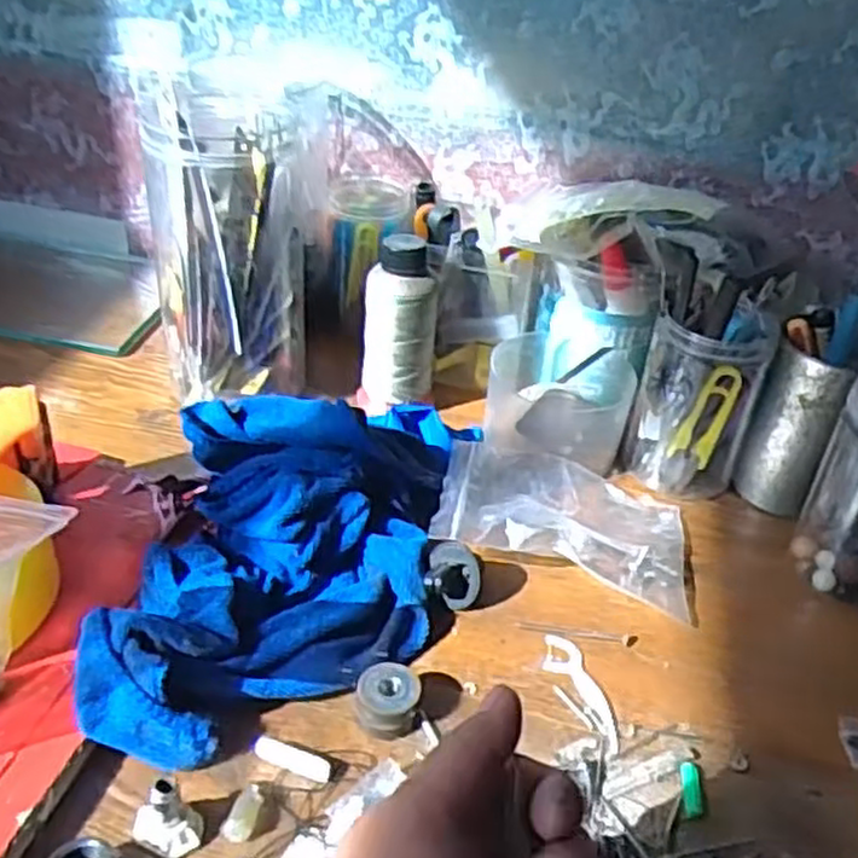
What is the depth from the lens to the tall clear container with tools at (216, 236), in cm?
60.8
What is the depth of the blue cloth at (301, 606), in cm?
47.4
